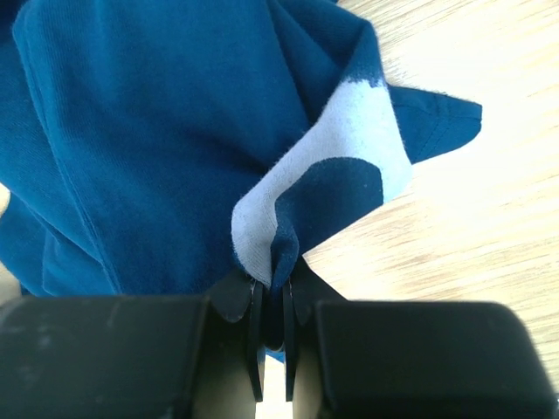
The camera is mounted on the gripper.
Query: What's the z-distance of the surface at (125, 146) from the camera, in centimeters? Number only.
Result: 17.3
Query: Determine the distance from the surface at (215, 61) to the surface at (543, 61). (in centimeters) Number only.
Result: 15.3
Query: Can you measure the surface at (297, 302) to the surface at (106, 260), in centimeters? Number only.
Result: 14.3
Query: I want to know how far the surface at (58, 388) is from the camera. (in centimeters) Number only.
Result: 3.0
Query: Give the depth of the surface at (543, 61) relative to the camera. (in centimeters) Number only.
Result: 15.6
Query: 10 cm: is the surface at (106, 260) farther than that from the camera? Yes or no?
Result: Yes
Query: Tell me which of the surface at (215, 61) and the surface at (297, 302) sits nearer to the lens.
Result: surface at (297, 302)
